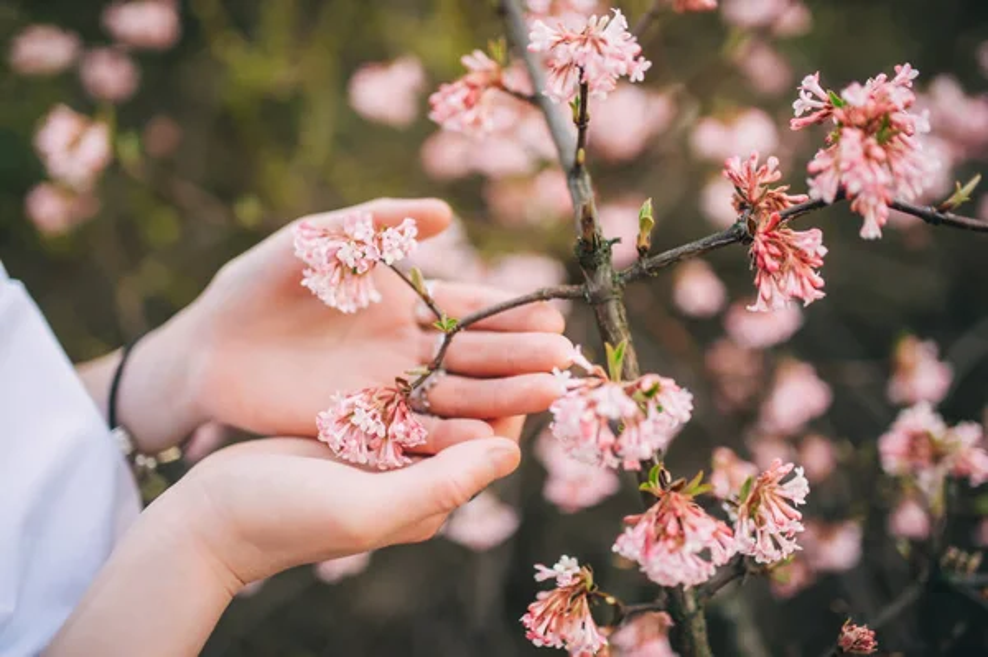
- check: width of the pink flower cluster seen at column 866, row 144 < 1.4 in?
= no
